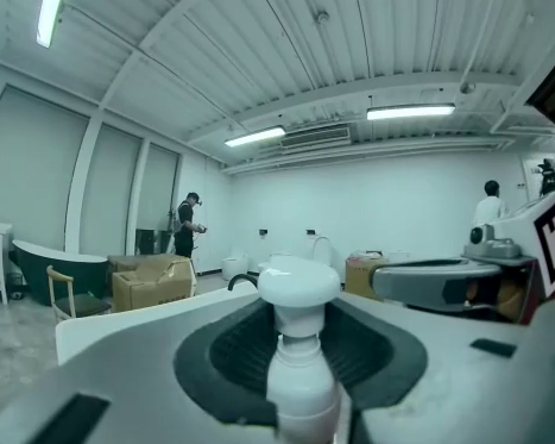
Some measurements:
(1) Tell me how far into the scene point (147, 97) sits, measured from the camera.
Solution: 81.1 inches
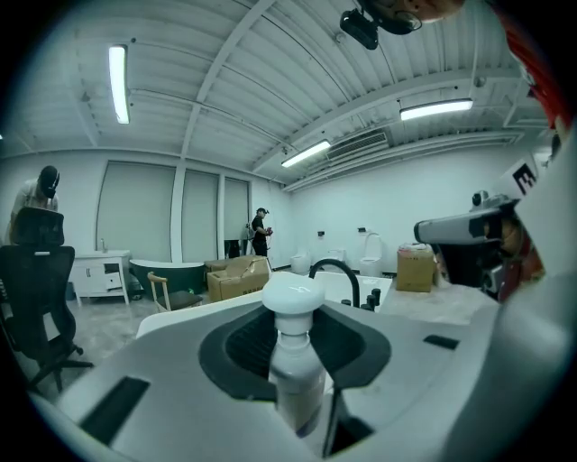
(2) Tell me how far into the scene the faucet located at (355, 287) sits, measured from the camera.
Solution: 16.1 inches
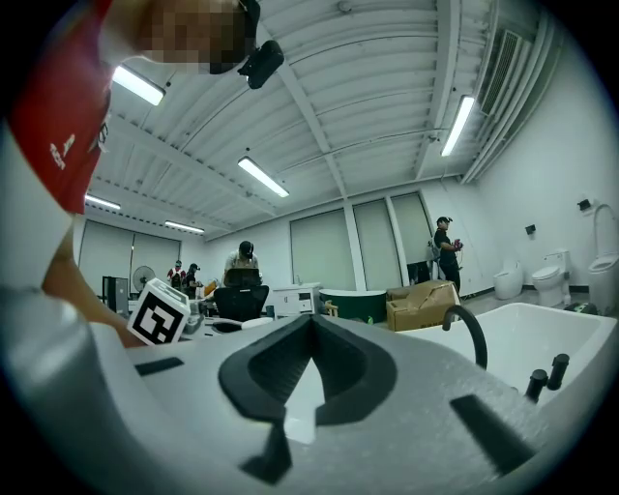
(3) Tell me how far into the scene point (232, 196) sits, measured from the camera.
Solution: 123.7 inches
